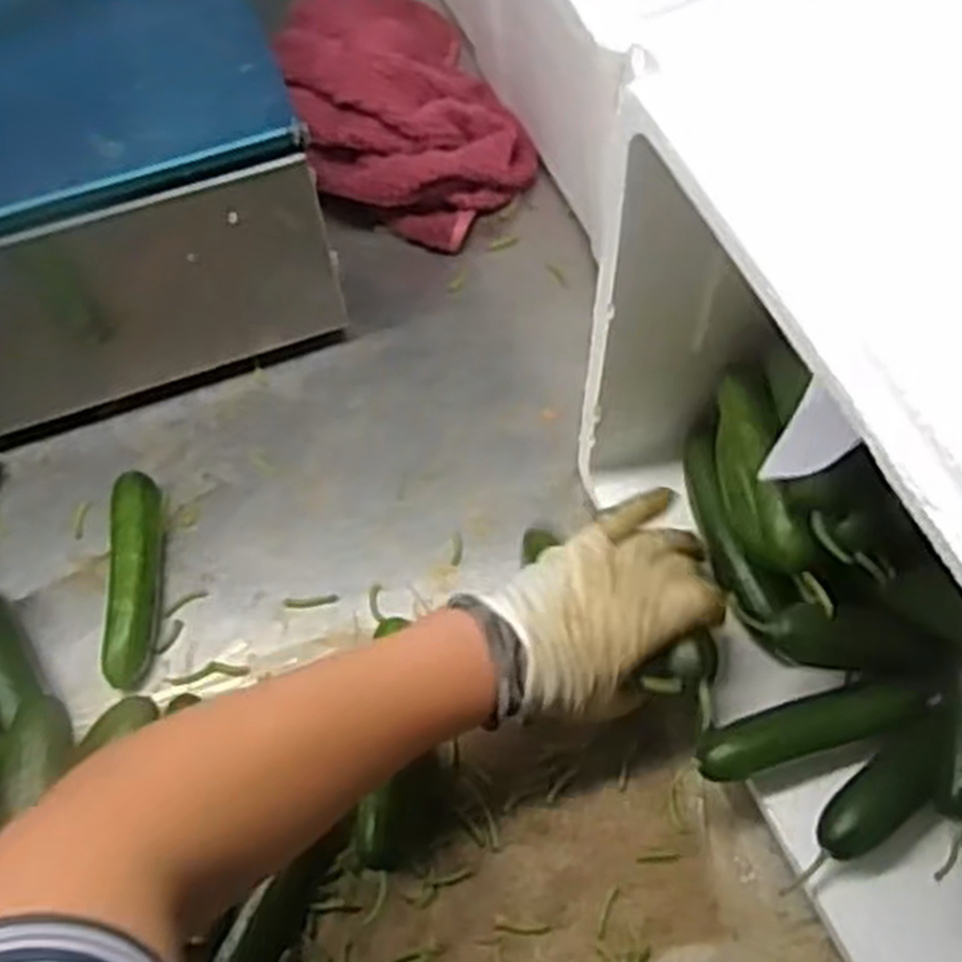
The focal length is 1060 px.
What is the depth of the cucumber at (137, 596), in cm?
61.6
